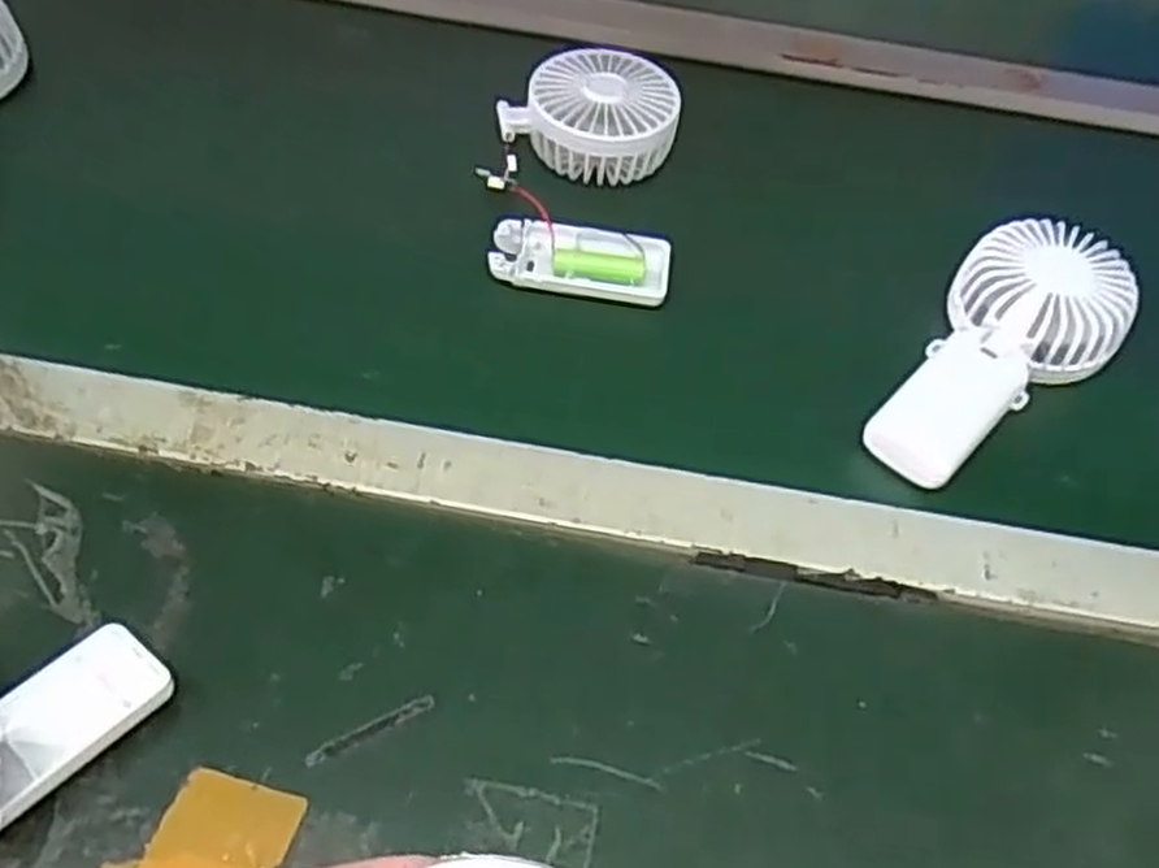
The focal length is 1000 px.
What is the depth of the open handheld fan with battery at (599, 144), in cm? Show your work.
Opposite edges: (584, 47), (584, 298)
Physical span: about 14.1 cm
Span in the image = 298 - 47 = 251 px
Depth = focal length * physical span / span in the image = 1000 * 14.1 / 251 = 56.2 cm
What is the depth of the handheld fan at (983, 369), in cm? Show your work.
Opposite edges: (1090, 231), (919, 487)
Physical span: about 15.4 cm
Span in the image = sqrt((1090 - 919)^2 + (487 - 231)^2) = 308 px
Depth = focal length * physical span / span in the image = 1000 * 15.4 / 308 = 50.0 cm
